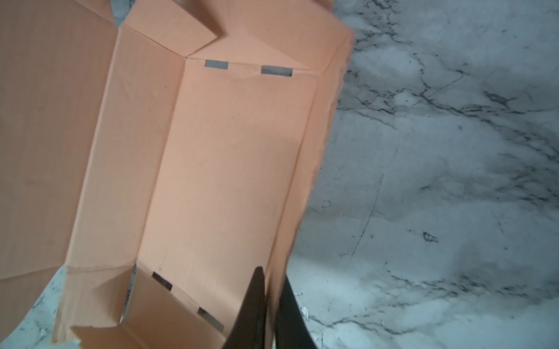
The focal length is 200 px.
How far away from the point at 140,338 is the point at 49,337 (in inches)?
3.37

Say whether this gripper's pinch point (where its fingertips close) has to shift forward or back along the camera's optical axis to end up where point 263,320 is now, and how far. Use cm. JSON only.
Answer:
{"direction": "back", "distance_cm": 2.8}

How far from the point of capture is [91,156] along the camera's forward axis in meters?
0.12

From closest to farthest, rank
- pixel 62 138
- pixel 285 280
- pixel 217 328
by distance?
1. pixel 285 280
2. pixel 62 138
3. pixel 217 328

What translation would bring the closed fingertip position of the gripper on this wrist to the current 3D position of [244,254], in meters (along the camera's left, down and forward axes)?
(0.019, 0.001, 0.031)

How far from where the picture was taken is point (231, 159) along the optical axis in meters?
0.13

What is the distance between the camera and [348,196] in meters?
0.13

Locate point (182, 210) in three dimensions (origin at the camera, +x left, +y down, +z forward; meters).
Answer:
(0.065, 0.028, 0.143)

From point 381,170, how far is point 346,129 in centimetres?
3.5

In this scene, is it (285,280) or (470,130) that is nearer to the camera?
(285,280)

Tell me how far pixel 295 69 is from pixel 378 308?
5.82 inches

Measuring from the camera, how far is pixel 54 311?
0.16m

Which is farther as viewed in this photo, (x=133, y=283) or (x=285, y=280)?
(x=133, y=283)

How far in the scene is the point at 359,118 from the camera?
0.14 metres

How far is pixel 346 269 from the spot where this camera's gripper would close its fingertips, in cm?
5.9

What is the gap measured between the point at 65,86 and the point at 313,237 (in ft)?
0.54

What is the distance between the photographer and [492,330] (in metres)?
0.11

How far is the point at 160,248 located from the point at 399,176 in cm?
17.7

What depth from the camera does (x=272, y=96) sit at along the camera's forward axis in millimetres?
125

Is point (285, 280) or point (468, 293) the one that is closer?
point (285, 280)

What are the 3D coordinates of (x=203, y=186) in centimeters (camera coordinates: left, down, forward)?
(4.8, 1.2, 13.9)

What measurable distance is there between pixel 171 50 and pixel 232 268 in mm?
145

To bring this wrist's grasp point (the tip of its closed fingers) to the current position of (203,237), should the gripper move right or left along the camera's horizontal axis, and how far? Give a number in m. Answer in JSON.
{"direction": "left", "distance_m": 0.048}

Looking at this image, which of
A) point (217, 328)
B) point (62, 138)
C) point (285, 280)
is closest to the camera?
point (285, 280)

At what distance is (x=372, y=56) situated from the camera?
142mm

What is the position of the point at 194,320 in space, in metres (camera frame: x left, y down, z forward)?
(0.054, 0.097, 0.134)

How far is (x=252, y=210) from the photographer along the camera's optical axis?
126 millimetres
